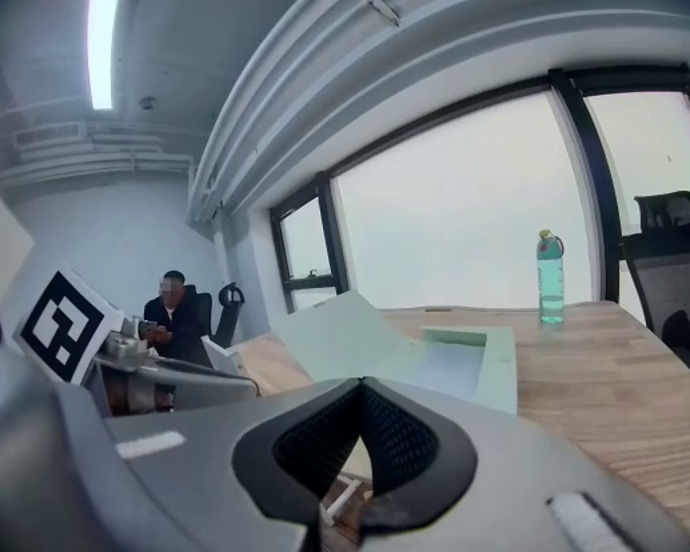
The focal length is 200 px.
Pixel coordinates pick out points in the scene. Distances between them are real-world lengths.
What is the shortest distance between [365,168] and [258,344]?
4.320ft

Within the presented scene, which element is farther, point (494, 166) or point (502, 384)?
point (494, 166)

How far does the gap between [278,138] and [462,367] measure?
173.4cm

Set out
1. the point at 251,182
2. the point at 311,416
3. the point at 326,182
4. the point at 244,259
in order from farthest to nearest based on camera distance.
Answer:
1. the point at 244,259
2. the point at 251,182
3. the point at 326,182
4. the point at 311,416

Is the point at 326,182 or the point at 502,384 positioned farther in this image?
the point at 326,182

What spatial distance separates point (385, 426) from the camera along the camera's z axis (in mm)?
70

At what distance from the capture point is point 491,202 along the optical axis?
2.750ft

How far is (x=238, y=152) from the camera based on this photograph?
1.315 meters

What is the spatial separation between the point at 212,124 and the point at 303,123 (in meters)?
1.958

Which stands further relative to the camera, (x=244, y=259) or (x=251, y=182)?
(x=244, y=259)

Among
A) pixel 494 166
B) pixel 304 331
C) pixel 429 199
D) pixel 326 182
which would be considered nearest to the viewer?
pixel 304 331

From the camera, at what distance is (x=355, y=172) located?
4.669 feet

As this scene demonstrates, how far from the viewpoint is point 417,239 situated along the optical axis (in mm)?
1181

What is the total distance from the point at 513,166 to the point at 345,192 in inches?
45.76

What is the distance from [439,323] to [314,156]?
4.304ft

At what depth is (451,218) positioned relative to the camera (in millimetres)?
1005

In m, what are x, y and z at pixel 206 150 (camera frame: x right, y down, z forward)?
(-1.042, -0.926, 1.195)

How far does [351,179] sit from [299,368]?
1.381m

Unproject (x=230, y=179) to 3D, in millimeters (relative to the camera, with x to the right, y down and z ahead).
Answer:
(-1086, -901, 1657)

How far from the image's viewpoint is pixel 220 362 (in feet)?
1.680

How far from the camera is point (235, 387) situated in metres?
0.139

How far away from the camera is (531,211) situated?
27.85 inches

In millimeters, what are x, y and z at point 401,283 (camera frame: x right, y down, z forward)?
(379, 49, 1316)
